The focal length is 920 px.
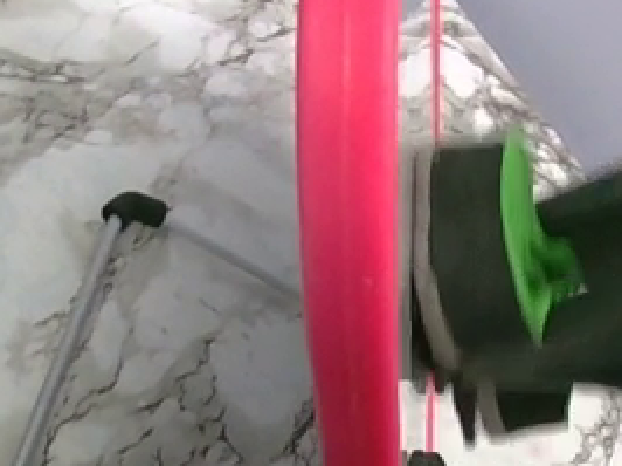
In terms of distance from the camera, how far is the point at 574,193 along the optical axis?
0.502ft

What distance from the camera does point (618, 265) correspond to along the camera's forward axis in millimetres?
145

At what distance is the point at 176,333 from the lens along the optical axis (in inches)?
13.57

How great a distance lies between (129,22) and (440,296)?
1.096 feet

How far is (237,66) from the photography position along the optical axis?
0.469 meters

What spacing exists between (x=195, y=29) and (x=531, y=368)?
0.343 m

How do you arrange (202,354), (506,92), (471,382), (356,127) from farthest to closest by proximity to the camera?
(506,92) → (202,354) → (471,382) → (356,127)

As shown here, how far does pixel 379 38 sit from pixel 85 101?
13.66 inches

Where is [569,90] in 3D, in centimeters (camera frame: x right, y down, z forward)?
(19.5, -10.7, 68.9)

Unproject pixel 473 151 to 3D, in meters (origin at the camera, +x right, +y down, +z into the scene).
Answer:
(0.025, -0.012, 0.139)

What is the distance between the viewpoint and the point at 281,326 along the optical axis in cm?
38.0

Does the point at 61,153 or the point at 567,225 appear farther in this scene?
the point at 61,153

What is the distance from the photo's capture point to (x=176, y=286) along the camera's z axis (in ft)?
1.177

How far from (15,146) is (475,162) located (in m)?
0.252

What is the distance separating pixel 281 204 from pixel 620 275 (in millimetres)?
291

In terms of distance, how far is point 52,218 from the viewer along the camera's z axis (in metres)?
0.344

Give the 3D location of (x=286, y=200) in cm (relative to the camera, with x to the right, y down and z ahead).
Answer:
(-1.0, -1.4, 43.1)

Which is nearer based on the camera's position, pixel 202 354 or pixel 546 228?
pixel 546 228

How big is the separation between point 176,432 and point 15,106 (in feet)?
0.452

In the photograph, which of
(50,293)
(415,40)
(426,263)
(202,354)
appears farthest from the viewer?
(415,40)

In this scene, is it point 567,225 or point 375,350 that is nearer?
point 375,350

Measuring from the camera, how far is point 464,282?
133 millimetres

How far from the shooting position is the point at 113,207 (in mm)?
362
